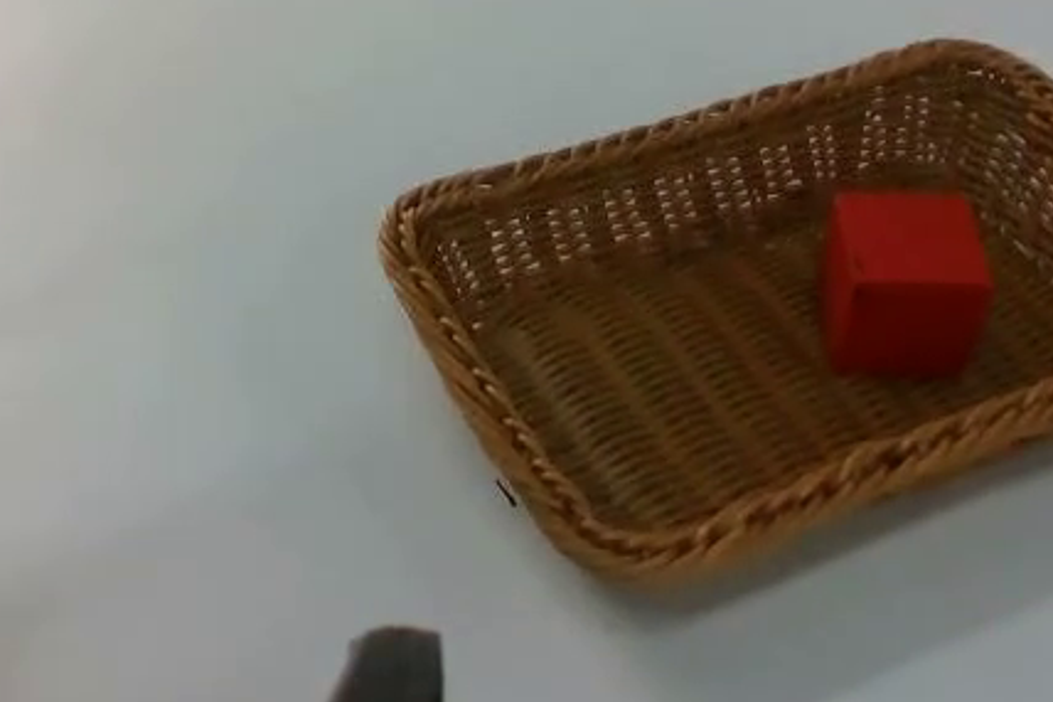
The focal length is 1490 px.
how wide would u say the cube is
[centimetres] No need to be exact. 6 centimeters.
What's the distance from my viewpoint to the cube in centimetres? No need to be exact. 53 centimeters.
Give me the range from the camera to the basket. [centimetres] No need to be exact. 50 centimeters.
